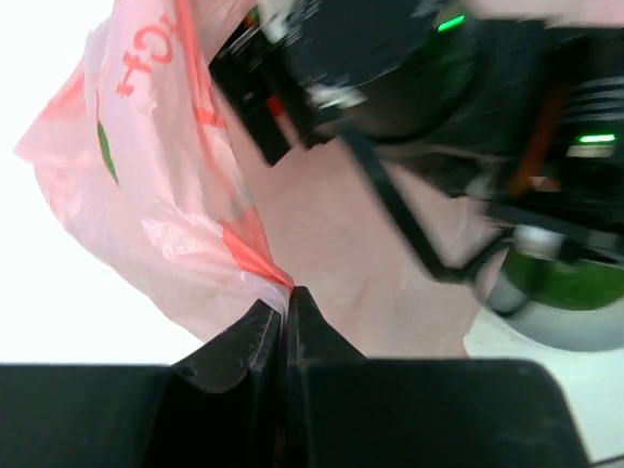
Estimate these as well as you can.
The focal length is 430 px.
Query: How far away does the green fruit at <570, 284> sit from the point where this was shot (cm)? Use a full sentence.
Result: The range from the camera to the green fruit at <570, 284> is 34.1 cm.
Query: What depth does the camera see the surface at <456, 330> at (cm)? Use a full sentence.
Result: From the viewpoint of this photo, the surface at <456, 330> is 34.4 cm away.
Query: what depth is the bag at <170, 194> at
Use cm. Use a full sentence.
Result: In this image, the depth of the bag at <170, 194> is roughly 14.7 cm.
